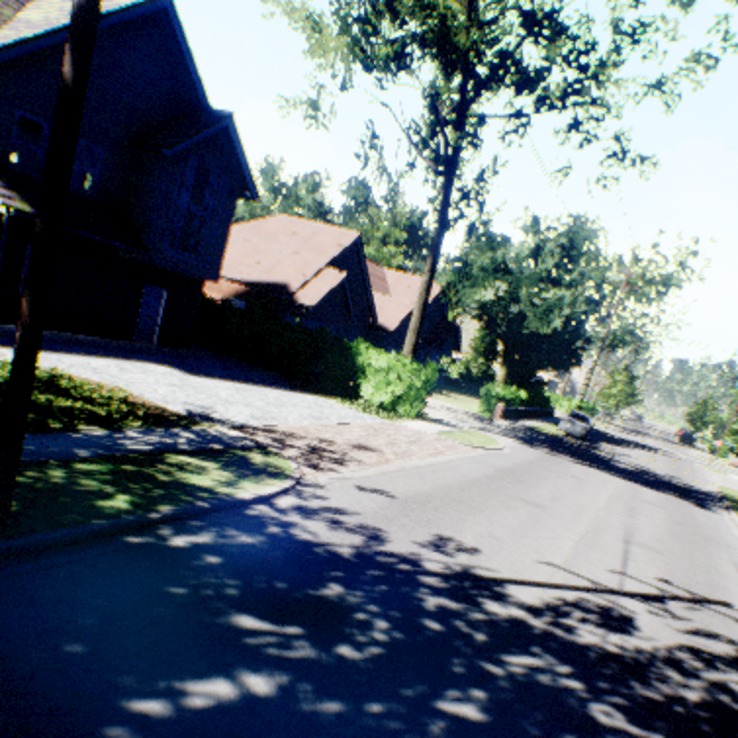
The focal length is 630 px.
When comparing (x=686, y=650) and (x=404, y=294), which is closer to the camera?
(x=686, y=650)

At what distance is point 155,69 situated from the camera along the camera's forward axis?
22.8m

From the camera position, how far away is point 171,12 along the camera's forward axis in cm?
2231

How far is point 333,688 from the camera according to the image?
17.1 ft

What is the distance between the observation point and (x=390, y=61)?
86.6ft

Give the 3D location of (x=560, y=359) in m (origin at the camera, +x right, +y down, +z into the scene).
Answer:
(14.07, -0.43, 46.60)

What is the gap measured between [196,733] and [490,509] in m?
10.3

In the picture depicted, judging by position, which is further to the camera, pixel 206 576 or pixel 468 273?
pixel 468 273

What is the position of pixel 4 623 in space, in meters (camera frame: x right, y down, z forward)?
(-3.00, 2.10, 4.89)

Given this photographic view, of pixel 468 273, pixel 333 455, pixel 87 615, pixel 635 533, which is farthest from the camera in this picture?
pixel 468 273

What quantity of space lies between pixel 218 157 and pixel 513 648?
22.0m

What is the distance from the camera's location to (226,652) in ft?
17.5

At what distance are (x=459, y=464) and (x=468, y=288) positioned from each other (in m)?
26.9

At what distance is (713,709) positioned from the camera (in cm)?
690

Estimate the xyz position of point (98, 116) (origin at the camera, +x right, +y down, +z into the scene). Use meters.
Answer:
(-8.56, -7.78, 21.28)

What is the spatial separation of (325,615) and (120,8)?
20.5 m

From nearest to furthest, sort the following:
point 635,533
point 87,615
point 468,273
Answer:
1. point 87,615
2. point 635,533
3. point 468,273

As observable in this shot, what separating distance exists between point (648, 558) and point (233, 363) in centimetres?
1890

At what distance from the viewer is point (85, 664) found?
4.63 m

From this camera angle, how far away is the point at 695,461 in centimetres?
5520

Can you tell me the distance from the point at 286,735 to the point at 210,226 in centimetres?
2423

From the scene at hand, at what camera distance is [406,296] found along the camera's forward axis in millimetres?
49145

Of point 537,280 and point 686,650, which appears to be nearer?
point 686,650
